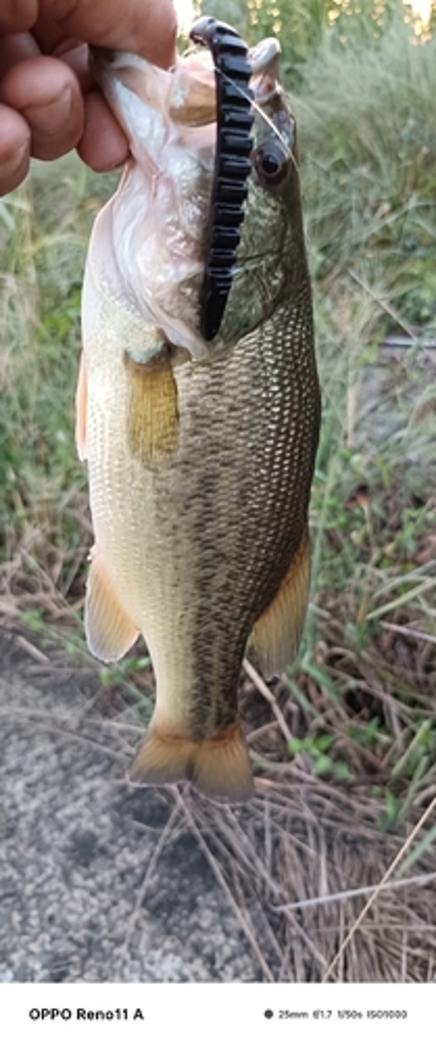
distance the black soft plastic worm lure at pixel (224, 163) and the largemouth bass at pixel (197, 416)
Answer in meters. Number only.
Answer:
0.097
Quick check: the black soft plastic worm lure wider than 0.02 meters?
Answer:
no
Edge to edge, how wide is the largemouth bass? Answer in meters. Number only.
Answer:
0.084
